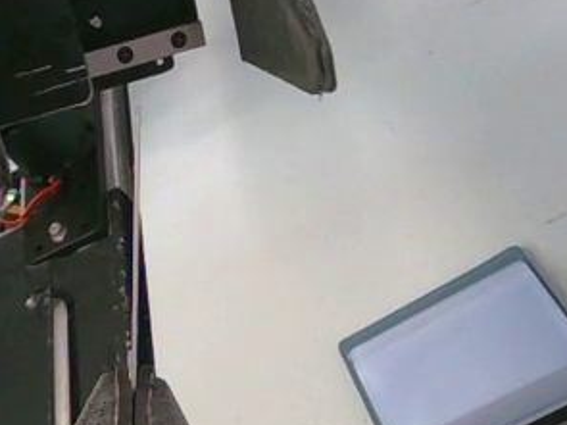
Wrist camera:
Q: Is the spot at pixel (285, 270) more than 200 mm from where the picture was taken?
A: Yep
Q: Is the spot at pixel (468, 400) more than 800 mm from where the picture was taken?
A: Nope
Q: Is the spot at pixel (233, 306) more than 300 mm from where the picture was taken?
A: Yep
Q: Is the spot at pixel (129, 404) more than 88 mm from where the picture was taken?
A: Yep
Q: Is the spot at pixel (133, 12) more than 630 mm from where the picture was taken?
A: Nope
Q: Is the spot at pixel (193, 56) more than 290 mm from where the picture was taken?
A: Yep
